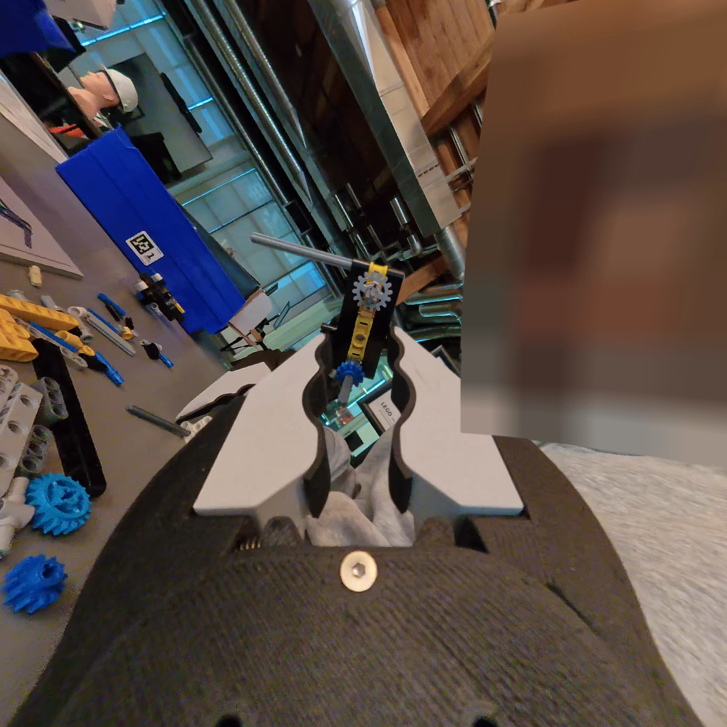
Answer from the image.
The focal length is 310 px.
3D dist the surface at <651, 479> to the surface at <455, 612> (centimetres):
25
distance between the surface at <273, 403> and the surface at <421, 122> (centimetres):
357
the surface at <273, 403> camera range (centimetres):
9
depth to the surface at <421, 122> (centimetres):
281
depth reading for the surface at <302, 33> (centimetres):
359
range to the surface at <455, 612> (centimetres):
5
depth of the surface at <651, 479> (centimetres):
21
